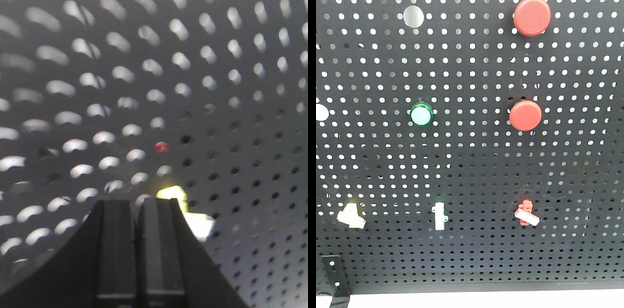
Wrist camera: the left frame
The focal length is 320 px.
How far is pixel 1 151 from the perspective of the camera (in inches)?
6.09

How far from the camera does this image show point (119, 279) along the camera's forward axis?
0.243ft

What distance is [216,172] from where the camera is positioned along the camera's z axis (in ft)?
0.680

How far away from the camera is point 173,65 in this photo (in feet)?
0.546

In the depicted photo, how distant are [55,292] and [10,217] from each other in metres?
0.120

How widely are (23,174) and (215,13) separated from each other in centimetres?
13.0

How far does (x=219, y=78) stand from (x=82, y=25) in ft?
0.262

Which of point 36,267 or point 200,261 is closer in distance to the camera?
point 200,261

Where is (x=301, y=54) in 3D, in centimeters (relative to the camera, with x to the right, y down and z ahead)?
(8.8, -6.0, 19.5)

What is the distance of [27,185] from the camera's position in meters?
0.166

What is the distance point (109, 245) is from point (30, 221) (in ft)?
0.353

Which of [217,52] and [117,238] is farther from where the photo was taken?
[217,52]

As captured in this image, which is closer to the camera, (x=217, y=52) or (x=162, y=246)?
(x=162, y=246)

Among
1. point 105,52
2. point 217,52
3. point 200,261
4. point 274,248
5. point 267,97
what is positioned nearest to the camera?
point 200,261

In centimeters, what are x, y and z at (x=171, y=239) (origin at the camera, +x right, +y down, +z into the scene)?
(0.5, 2.4, 9.0)

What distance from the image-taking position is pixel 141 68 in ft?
0.528

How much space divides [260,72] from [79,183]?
0.398 feet

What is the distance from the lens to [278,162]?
22.3 cm

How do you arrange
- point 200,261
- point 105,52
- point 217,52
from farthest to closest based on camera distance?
point 217,52 → point 105,52 → point 200,261

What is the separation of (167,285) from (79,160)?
0.110 m

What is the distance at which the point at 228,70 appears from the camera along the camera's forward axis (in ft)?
0.586

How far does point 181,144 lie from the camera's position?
0.621 feet

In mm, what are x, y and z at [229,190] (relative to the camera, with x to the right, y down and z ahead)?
(51, 24, 218)
